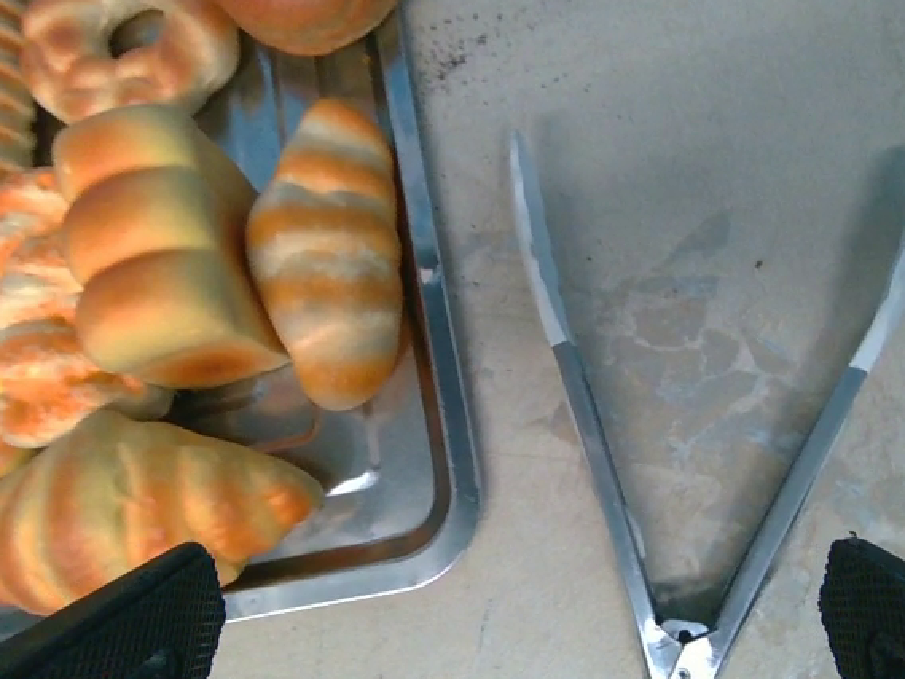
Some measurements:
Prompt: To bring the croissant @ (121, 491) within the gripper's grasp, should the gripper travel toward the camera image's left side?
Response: yes

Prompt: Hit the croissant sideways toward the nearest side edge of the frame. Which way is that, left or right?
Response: left

